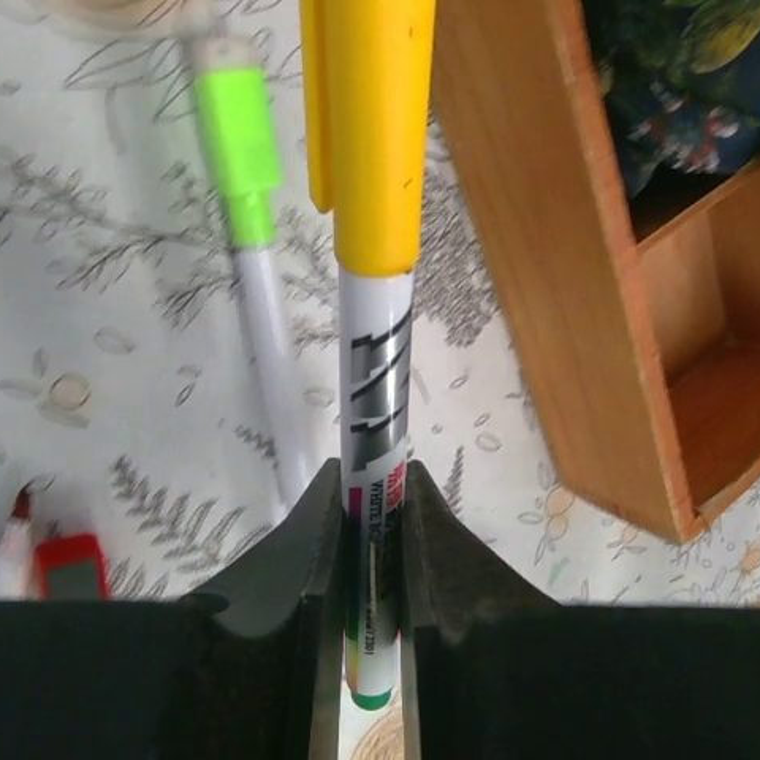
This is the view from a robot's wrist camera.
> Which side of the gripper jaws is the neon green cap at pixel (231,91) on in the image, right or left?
left
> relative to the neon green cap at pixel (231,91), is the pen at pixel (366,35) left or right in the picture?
right
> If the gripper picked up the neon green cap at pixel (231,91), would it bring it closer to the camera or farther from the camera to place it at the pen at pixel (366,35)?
closer
